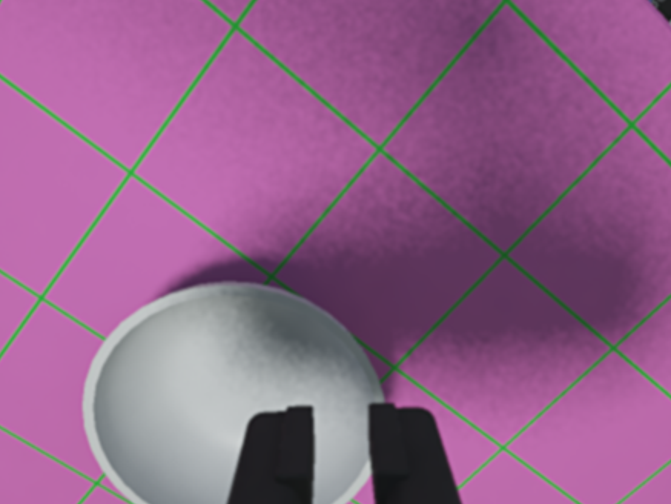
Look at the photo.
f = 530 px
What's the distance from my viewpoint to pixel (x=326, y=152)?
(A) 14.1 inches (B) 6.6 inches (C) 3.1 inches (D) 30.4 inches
B
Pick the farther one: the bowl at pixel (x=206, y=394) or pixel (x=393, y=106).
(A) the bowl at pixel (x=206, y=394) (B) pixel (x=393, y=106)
A
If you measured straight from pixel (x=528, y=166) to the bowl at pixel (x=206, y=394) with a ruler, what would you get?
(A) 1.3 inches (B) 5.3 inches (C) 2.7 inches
B
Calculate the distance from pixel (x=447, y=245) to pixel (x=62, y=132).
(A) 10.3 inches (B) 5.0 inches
B
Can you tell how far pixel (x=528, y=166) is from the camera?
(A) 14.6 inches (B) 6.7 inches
B
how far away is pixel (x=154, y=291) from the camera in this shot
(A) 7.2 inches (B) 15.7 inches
A
